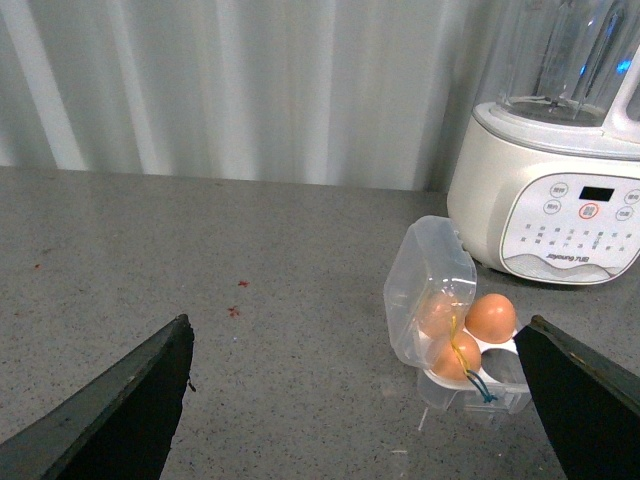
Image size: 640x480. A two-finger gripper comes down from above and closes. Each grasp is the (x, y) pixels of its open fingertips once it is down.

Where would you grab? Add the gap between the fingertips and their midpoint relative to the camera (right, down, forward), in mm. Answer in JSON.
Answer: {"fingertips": [[388, 265], [489, 277]], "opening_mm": 76, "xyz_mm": [90, 19, 303]}

